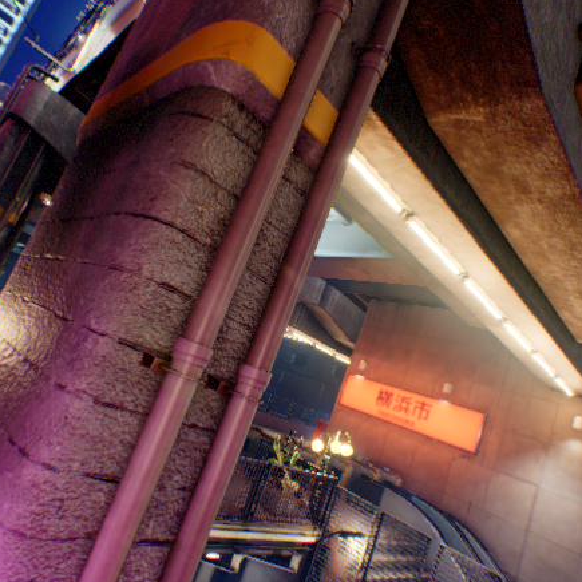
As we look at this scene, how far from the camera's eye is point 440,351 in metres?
19.5

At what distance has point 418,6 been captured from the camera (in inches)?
195

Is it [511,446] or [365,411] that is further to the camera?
[365,411]

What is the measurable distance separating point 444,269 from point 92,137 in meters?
7.15

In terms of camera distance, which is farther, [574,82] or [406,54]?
[574,82]

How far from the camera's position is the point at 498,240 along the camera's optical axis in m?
8.18

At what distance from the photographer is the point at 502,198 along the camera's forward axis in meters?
7.19

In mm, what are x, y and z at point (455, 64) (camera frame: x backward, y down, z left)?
(-5284, -2705, -1947)

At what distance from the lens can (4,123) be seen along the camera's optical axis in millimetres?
14394

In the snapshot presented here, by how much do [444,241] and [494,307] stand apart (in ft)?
10.1

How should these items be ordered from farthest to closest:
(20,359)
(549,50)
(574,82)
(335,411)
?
1. (335,411)
2. (574,82)
3. (549,50)
4. (20,359)

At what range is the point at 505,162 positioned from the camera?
6.35 m

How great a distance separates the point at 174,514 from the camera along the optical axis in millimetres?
2921

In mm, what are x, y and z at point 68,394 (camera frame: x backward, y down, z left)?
(-2460, 612, 1325)

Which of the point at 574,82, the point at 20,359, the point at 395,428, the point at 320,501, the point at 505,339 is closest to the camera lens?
the point at 20,359

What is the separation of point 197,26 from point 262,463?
7722 millimetres

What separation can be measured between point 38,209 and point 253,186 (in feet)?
93.6

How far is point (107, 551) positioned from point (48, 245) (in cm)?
274

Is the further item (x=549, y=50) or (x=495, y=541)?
(x=495, y=541)

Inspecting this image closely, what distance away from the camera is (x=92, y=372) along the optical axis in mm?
2487

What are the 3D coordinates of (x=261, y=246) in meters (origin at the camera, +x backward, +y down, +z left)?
(-3.25, -0.34, 0.24)

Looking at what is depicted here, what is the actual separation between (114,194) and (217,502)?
229 cm

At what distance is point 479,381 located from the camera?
58.8 feet
